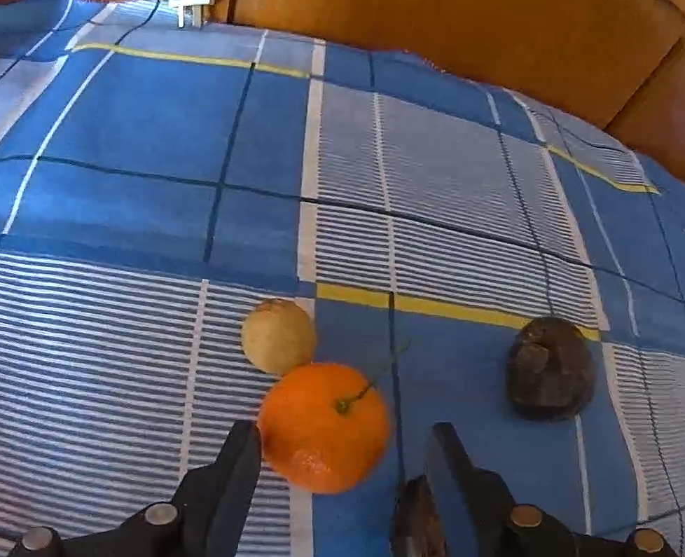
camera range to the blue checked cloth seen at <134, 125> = 190 millimeters
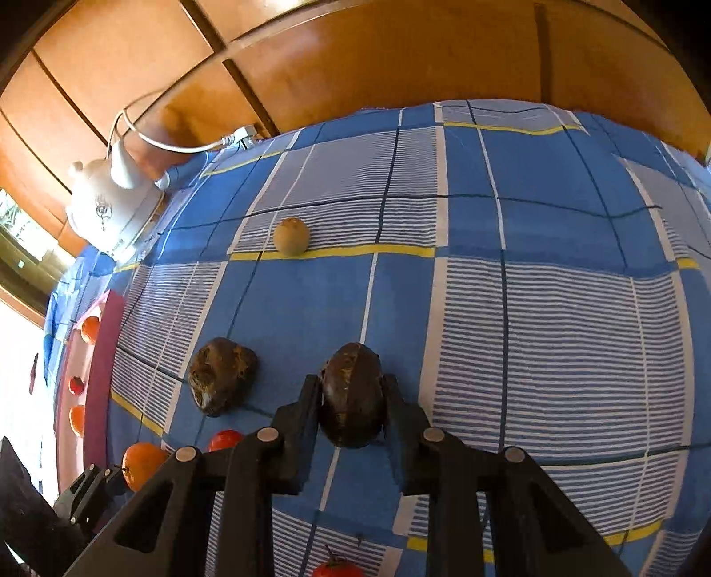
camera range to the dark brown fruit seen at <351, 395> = 93 millimeters
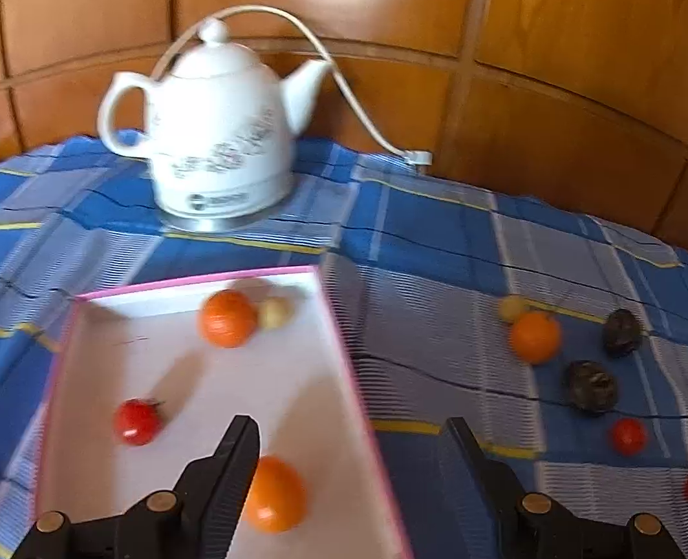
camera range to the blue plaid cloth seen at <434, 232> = 398 millimeters
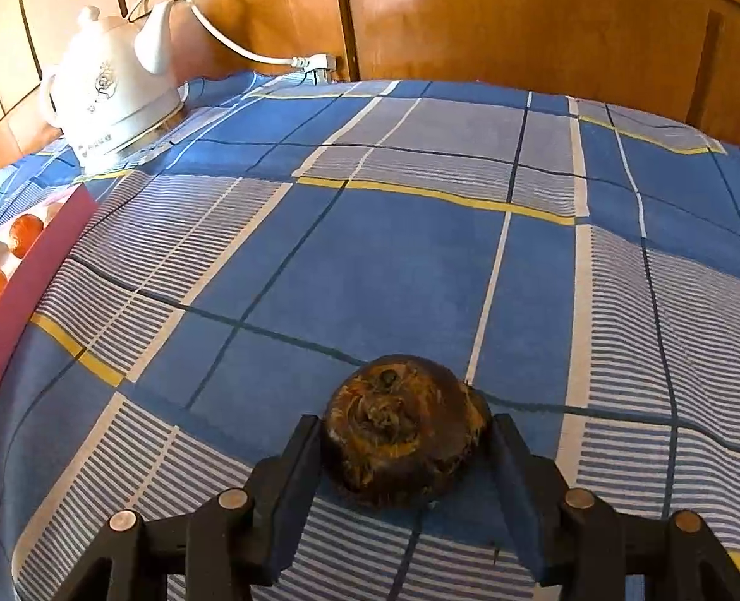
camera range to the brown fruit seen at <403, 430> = 98 millimeters
